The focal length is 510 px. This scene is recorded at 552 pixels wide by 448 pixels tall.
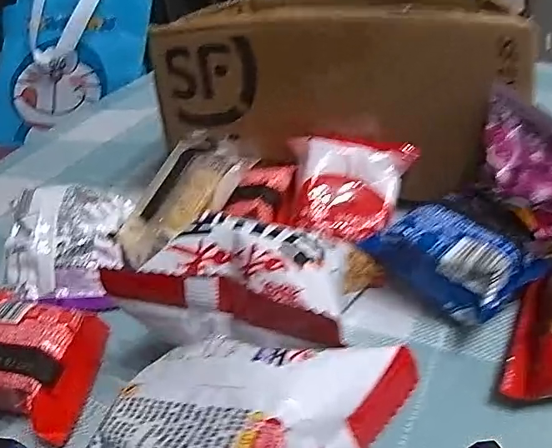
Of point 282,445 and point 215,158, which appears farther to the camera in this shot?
point 215,158

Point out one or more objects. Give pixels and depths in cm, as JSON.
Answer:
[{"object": "blue foil biscuit pack", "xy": [459, 257], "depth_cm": 20.8}, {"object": "puffy white-and-red crinkled bag", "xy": [239, 437], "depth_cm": 11.4}]

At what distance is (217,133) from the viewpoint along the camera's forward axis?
12.19 inches

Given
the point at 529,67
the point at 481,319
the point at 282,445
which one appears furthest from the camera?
the point at 529,67

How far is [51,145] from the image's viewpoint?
19.89 inches

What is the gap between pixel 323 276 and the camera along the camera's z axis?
17.6cm

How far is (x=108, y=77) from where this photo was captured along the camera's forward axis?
69.1 cm

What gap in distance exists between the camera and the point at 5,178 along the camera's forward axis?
1.491ft

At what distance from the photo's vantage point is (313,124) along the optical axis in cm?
28.8

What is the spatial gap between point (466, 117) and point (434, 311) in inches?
4.19

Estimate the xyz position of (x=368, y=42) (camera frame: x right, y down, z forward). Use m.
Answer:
(0.048, -0.095, 0.253)

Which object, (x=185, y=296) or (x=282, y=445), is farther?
(x=185, y=296)

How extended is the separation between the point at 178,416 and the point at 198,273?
59 millimetres

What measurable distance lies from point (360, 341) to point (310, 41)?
0.156 metres

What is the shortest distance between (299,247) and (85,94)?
0.619 m

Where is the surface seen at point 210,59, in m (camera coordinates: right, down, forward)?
(-0.036, -0.096, 0.283)

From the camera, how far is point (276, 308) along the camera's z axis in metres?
0.161

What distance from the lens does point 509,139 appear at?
238mm
